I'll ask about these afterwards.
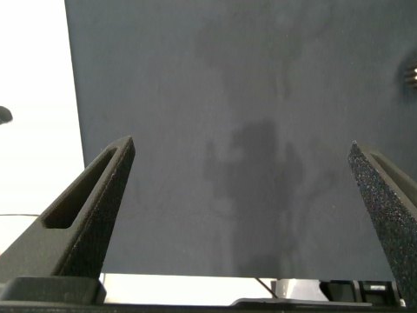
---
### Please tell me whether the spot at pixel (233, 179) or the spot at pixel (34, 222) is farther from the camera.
The spot at pixel (233, 179)

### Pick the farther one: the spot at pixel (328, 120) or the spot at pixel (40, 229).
The spot at pixel (328, 120)

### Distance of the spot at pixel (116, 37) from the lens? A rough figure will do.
0.39 metres

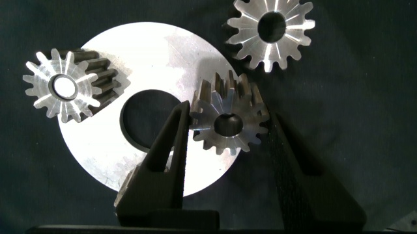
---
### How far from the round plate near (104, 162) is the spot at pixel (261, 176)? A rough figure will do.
0.13 metres

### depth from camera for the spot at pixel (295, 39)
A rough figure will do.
0.12 metres

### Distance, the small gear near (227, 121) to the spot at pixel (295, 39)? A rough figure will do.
0.06 metres

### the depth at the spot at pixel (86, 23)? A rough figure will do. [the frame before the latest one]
0.40 metres

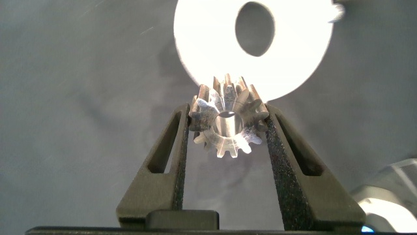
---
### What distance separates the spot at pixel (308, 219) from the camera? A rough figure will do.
0.07 metres

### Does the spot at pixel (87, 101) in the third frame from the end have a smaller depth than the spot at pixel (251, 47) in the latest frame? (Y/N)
N

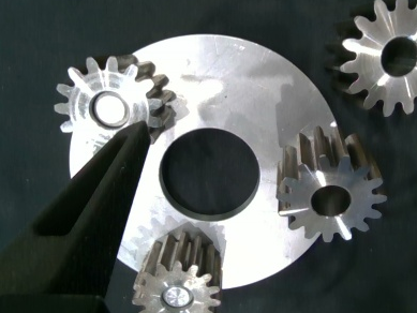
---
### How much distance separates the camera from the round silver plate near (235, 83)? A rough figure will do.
0.16 metres

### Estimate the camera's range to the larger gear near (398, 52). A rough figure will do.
0.14 metres

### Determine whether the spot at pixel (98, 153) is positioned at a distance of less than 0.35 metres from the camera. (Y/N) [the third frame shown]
Y

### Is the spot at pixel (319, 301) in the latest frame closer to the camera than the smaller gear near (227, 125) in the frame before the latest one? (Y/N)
N

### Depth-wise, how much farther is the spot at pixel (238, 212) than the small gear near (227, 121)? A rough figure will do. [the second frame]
0.08 metres

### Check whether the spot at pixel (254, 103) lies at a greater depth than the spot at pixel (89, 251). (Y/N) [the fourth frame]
Y

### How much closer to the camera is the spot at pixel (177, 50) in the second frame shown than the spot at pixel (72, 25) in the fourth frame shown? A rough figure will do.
0.03 metres

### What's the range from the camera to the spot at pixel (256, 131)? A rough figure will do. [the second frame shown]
0.11 metres

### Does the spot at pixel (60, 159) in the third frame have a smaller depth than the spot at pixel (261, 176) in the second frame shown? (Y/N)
N

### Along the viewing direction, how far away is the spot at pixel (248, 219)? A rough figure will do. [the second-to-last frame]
0.27 metres

